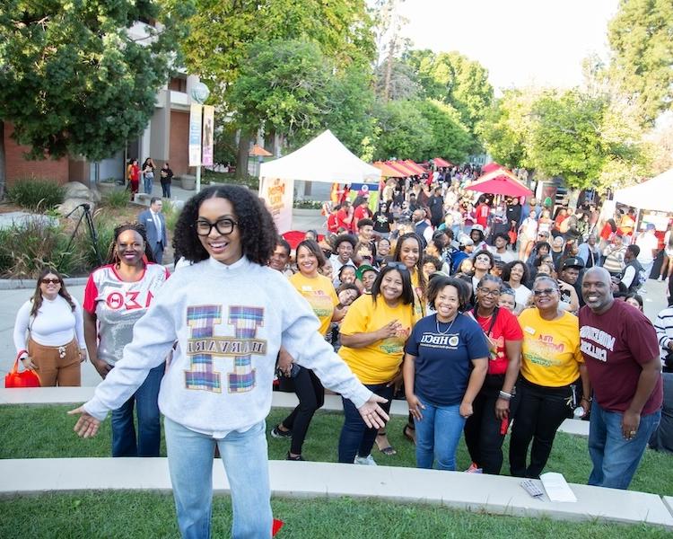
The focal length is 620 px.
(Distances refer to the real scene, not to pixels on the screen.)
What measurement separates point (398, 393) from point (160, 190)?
82.2 ft

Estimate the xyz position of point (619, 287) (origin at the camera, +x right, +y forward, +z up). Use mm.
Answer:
(3802, 8328, -247)

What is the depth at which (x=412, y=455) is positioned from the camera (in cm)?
524

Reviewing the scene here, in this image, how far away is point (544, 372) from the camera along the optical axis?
14.4 feet

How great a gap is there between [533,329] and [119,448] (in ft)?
9.95

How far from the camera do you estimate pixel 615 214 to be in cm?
1989

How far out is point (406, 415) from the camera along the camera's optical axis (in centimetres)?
579

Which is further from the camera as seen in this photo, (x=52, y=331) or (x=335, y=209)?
(x=335, y=209)

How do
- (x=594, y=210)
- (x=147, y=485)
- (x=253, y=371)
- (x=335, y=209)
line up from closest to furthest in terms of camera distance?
(x=253, y=371) → (x=147, y=485) → (x=335, y=209) → (x=594, y=210)

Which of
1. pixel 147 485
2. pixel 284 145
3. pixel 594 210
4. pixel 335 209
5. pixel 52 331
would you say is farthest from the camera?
pixel 284 145

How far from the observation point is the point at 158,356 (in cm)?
271

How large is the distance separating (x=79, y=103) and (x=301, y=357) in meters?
16.6

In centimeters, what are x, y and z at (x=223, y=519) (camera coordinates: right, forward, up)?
(-65, 360, -145)

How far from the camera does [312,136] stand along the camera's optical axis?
2278cm

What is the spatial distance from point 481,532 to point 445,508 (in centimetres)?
27

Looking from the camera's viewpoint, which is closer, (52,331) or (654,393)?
(654,393)

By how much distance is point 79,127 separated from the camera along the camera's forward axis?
17406mm

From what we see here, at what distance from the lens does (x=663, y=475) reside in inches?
199

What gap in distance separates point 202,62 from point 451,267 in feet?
63.3

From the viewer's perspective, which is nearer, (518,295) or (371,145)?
(518,295)

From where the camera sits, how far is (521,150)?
31375 mm

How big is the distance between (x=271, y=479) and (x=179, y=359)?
5.58 ft

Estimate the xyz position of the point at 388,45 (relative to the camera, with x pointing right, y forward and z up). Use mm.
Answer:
(3635, 42938, 15503)
